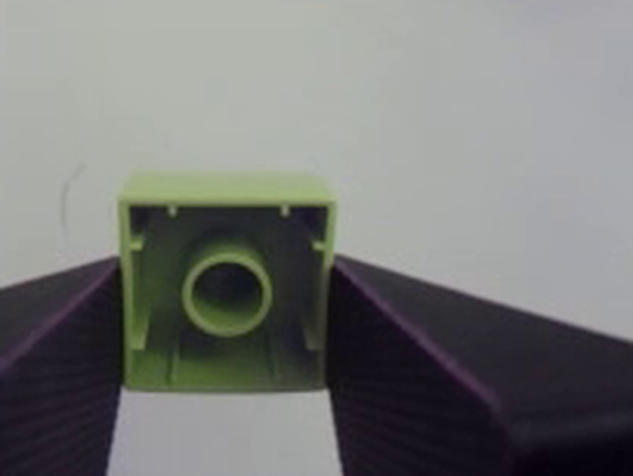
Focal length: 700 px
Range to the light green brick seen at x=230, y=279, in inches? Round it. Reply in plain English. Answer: The range from the camera to the light green brick seen at x=230, y=279 is 4 inches.
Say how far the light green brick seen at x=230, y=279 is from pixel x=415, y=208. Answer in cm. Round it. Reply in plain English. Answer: The light green brick seen at x=230, y=279 and pixel x=415, y=208 are 11 centimetres apart.
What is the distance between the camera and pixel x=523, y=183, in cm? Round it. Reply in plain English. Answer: The camera sees pixel x=523, y=183 at a depth of 22 centimetres.
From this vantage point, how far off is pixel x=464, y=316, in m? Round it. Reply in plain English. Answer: Pixel x=464, y=316 has a depth from the camera of 0.08 metres.
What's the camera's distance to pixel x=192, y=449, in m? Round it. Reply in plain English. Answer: From the lens, pixel x=192, y=449 is about 0.20 metres away.
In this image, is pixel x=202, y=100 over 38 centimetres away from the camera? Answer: no
